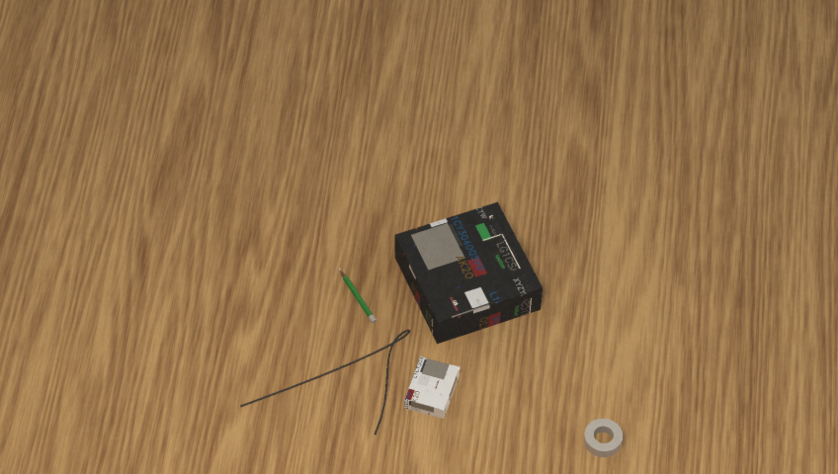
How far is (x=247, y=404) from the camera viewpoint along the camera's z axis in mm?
3950

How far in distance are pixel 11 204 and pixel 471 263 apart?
2.627ft

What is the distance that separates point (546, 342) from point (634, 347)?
145mm

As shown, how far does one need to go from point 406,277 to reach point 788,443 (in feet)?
2.249

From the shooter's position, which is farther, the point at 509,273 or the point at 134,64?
the point at 134,64

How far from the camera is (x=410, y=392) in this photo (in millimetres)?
3937

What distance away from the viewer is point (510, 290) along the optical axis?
4.009 metres

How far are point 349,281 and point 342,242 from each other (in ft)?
0.293

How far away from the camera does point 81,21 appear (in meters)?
4.424

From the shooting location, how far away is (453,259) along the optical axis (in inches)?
159.23

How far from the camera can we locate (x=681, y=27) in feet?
14.547

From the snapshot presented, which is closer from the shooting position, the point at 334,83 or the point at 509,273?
the point at 509,273

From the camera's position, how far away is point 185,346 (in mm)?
4017

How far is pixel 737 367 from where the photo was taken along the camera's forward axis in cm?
400.6

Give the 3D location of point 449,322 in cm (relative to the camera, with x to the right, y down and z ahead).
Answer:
(4.9, 13.9, 398.6)

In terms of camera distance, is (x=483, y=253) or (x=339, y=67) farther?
(x=339, y=67)

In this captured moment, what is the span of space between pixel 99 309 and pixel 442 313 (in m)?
0.572

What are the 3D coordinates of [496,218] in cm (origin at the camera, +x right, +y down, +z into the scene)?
(13.0, -3.1, 409.4)

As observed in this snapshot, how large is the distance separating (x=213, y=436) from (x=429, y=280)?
0.436 metres

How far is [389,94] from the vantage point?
4334mm

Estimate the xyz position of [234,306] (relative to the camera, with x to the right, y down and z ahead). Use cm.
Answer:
(-30.5, 11.5, 406.4)
